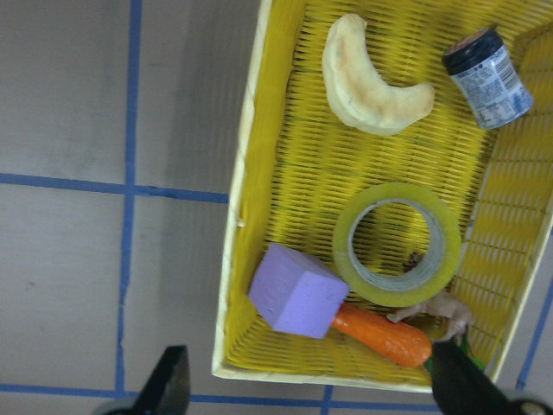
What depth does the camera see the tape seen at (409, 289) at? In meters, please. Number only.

0.358

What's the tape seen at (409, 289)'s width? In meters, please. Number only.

0.110

